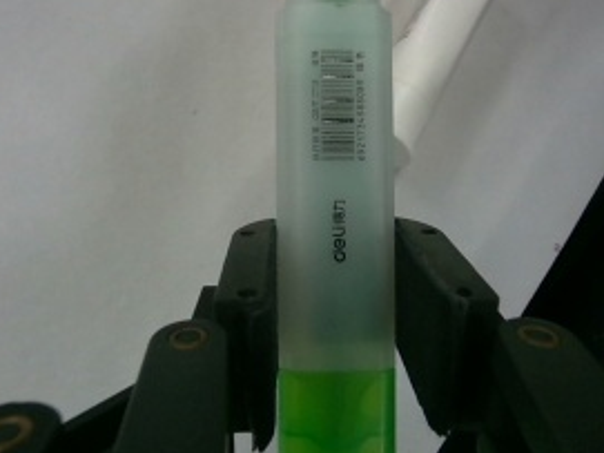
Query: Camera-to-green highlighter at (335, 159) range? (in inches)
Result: It's roughly 3.3 inches from the lens.
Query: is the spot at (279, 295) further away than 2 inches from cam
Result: yep
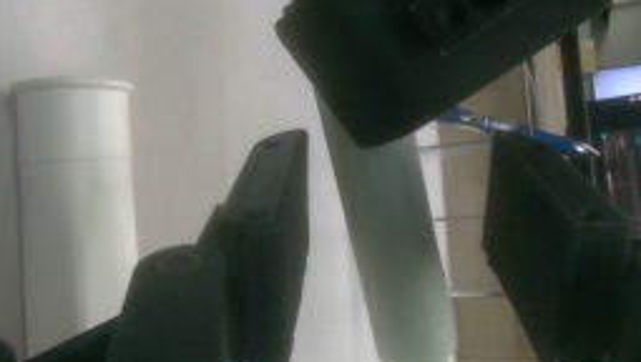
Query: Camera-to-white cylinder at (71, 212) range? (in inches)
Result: It's roughly 4.8 inches from the lens.
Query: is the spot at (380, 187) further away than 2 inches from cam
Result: yep
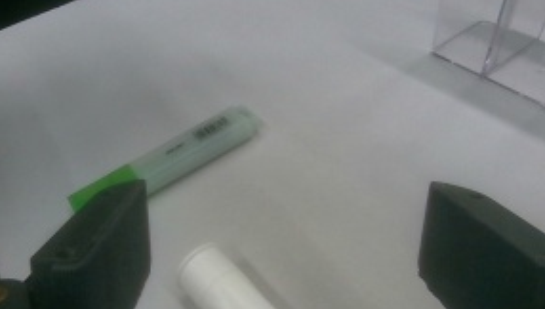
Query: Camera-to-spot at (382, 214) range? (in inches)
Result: It's roughly 8.4 inches from the lens.
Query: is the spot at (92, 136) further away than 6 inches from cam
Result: yep
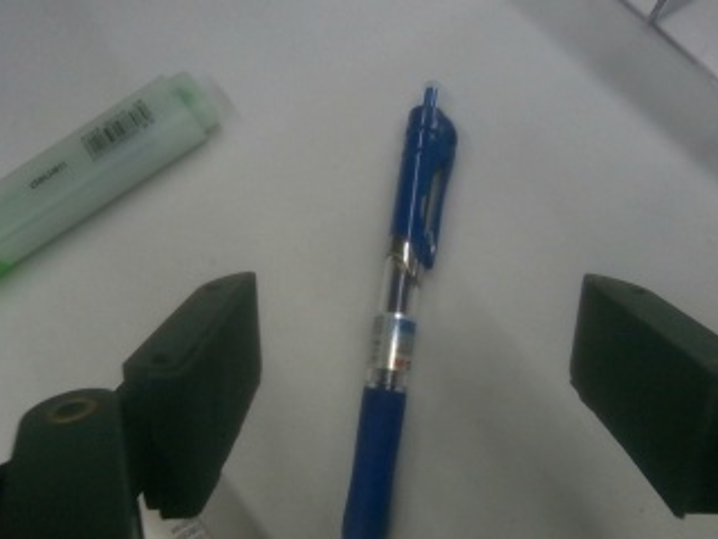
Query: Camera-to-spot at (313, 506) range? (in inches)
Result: It's roughly 5.2 inches from the lens.
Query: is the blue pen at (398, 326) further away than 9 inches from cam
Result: nope
